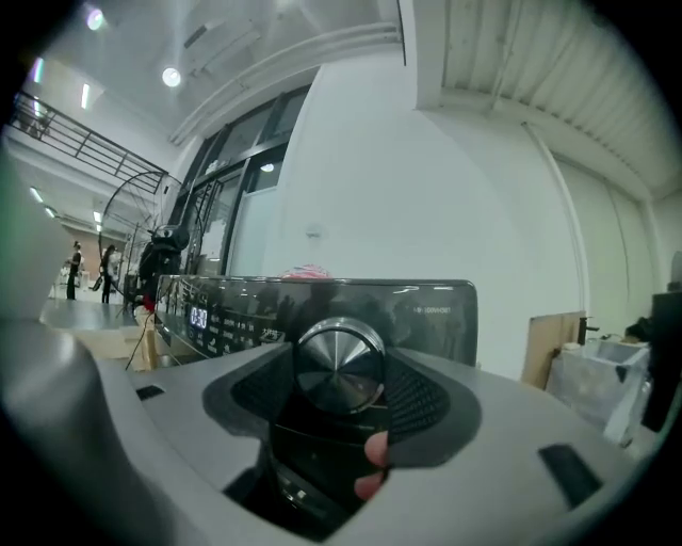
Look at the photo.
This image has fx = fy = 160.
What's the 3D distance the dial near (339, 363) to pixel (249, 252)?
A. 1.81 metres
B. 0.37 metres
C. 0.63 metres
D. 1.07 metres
A
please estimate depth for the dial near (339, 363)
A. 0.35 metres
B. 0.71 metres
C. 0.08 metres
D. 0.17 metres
C
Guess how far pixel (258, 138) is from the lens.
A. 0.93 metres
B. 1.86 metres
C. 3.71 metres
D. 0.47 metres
B
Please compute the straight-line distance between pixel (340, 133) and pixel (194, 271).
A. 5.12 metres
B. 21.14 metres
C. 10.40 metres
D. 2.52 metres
D
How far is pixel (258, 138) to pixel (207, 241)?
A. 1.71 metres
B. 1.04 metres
A
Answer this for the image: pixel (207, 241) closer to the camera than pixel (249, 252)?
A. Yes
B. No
B
